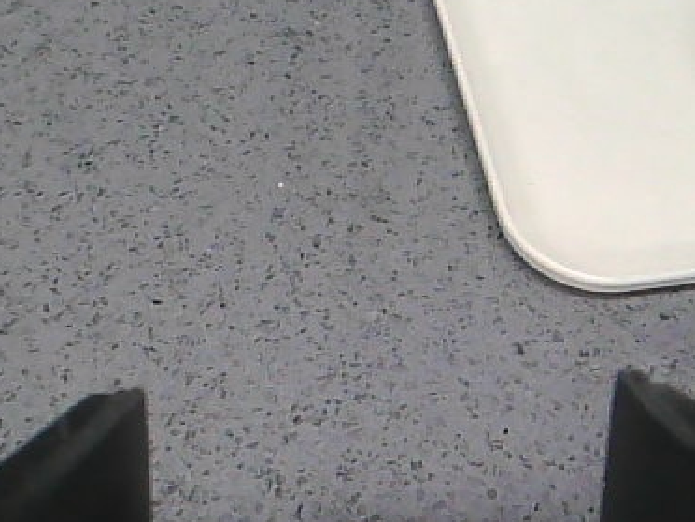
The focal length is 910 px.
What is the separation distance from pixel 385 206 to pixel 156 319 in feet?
0.28

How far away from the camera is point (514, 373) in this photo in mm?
283

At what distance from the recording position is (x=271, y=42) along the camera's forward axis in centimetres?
35.8

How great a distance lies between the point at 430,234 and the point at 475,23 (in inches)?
4.14

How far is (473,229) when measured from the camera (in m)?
0.31

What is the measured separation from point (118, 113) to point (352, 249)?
103mm

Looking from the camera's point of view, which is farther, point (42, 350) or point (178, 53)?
point (178, 53)

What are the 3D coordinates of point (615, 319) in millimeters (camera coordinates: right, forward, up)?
(87, 294, -19)

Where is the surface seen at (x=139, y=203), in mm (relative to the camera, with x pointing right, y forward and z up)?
(-71, 314, 20)

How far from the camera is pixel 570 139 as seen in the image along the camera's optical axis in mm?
334

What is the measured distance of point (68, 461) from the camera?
0.10 meters

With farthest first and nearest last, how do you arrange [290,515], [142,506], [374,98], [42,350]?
[374,98] → [42,350] → [290,515] → [142,506]

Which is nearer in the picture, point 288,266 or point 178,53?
point 288,266

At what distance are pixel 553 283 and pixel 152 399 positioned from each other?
133mm

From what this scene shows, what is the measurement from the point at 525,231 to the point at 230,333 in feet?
0.34

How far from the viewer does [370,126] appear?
336 mm

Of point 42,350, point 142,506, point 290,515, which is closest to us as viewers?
point 142,506

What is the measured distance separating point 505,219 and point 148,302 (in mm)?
118

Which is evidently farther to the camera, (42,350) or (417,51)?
(417,51)

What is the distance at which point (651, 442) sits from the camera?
102 millimetres

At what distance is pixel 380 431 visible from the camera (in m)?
0.27

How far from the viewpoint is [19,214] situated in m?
0.31

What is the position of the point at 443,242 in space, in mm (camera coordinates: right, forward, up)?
(33, 308, 6)
